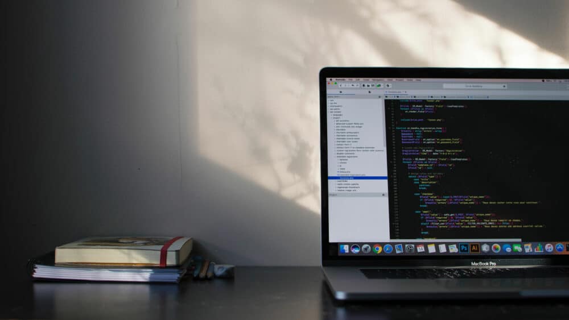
What is the distance between the camera and the stack of books at x=115, y=260 in inches?
23.0 inches, roughly.
How long would a straight line from the hardcover book at x=126, y=251 to the stack of books at x=115, y=260 be in inches?
Looks like 0.6 inches.
